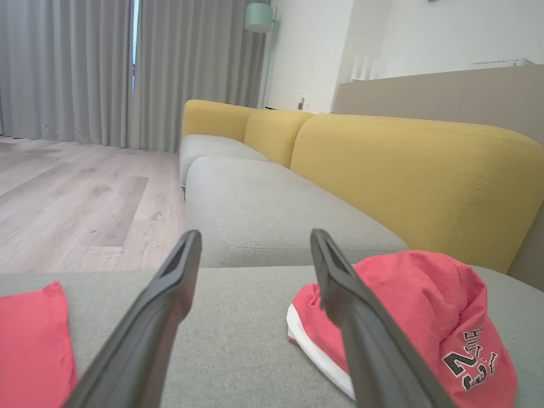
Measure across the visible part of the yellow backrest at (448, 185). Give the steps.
Actual span ≈ 111.7 cm
Edges: (294, 143), (537, 210)
Span in the image = √((537 − 294)² + (210 − 143)²) = 252 px
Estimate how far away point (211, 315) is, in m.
0.316
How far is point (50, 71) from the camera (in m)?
2.868
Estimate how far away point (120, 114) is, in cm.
319.3
